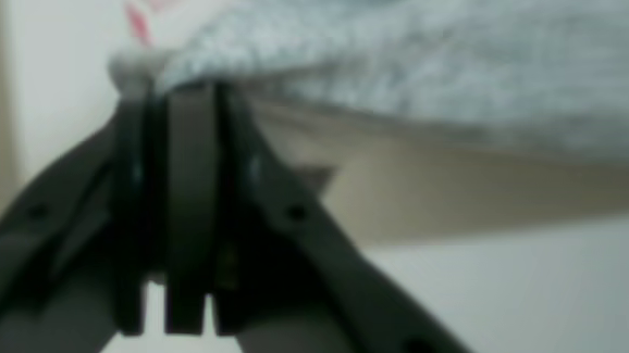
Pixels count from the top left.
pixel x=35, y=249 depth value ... 7.1 centimetres.
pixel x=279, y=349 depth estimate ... 8.7 centimetres.
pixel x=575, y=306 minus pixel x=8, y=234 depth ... 25.2 centimetres.
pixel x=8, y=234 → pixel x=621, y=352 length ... 31.4 centimetres.
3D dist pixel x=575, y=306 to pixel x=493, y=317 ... 3.7 centimetres.
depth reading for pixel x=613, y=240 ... 32.4 centimetres.
